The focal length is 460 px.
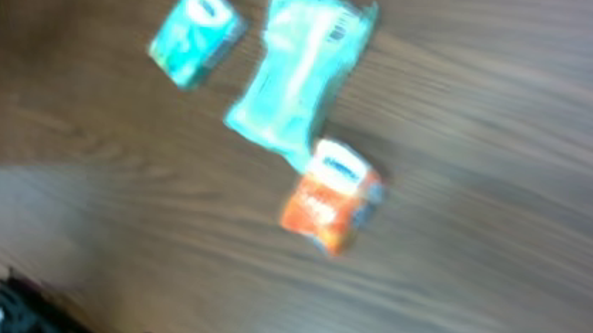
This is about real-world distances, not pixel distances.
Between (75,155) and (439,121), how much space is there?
1.158 ft

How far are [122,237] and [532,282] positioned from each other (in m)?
0.353

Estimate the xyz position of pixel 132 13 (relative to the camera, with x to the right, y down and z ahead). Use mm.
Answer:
(-151, -141, 422)

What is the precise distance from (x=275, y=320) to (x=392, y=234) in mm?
125

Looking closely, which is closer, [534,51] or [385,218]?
[534,51]

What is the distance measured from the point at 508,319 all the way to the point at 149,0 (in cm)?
38.5

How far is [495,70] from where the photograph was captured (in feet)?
1.010

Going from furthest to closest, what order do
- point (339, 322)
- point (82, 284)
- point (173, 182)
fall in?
point (82, 284) > point (173, 182) > point (339, 322)

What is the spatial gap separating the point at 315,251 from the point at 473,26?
0.633 feet

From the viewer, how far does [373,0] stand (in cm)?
33.6

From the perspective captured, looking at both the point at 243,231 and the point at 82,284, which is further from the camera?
the point at 82,284

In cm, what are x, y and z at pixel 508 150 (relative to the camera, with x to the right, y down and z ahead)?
(13.6, -1.0, 30.7)

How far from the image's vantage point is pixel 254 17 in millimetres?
373

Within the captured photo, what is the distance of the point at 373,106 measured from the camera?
0.339m

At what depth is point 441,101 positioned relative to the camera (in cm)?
32.2

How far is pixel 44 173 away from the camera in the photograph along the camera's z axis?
482mm

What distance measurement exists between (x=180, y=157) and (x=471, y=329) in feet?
0.884

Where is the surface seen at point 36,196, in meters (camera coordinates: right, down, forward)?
(-0.289, 0.033, 0.490)

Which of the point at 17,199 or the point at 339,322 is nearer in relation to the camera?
the point at 339,322

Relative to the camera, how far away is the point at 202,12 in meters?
0.359

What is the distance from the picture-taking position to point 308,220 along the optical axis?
0.328 m

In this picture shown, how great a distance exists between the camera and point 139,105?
1.391 feet

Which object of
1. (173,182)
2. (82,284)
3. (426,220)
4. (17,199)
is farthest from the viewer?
(17,199)
